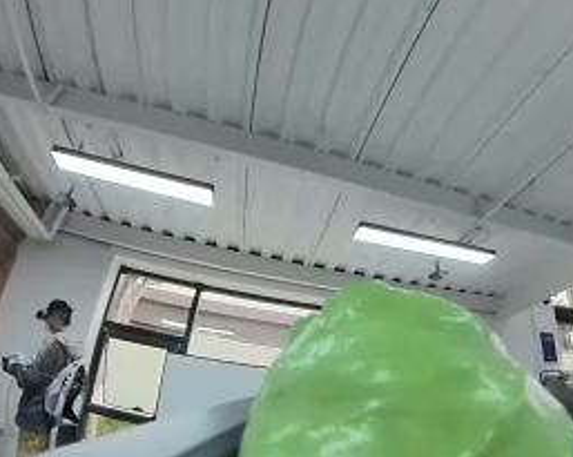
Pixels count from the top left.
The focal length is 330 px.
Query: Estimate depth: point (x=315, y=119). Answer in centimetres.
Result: 213 cm
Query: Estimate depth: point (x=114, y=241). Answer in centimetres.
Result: 393 cm
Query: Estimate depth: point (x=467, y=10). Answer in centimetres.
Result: 126 cm
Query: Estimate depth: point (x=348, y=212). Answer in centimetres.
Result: 296 cm
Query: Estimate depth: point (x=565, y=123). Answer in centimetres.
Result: 155 cm
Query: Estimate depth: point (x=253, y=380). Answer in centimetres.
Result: 317 cm
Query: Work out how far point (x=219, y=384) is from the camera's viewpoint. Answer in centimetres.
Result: 312 cm
